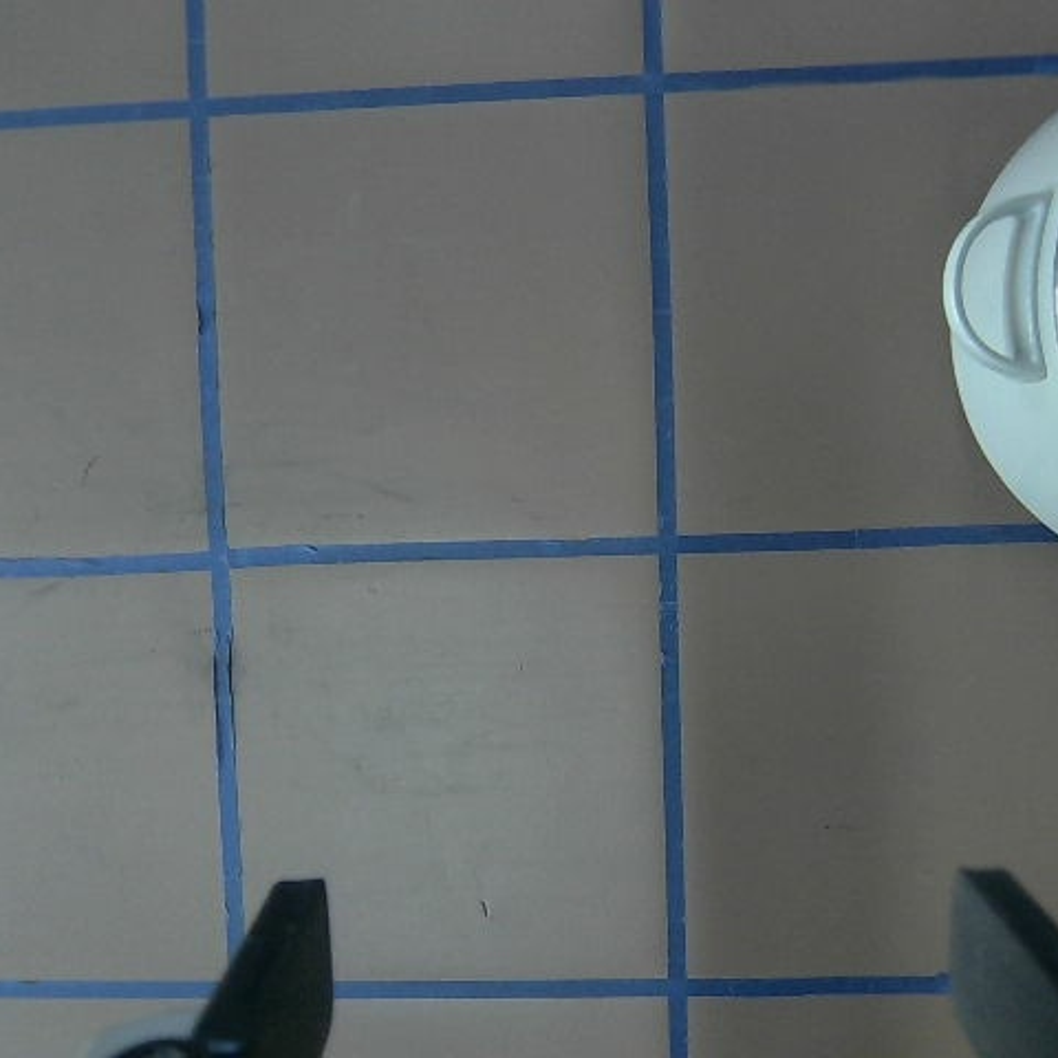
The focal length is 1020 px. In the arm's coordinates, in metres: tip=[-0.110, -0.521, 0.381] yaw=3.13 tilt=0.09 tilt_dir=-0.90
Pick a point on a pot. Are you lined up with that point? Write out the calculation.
Pot: at (1032, 419)
Where the gripper would land: (619, 618)
Offset right in the picture ≈ 0.171 m
Offset up in the picture ≈ 0.094 m
Picture right, in the arm's axes = (cos(yaw), sin(yaw)) = (cos(3.13), sin(3.13)) = (-1.000, 0.012)
Picture up, in the arm's axes = (-sin(yaw), cos(yaw)) = (-0.012, -1.000)
Move = offset right * picture right + offset up * picture up = 0.171 * (-1.000, 0.012) + 0.094 * (-0.012, -1.000) = (-0.172, -0.092) m
New position = tip + move = (-0.110, -0.521) + (-0.172, -0.092) = (-0.282, -0.613) m
Distance to move = sqrt((-0.172)^2 + (-0.092)^2) = 0.195 m
Lined up (within 0.02 m)? 0.195 >= 0.02, so no
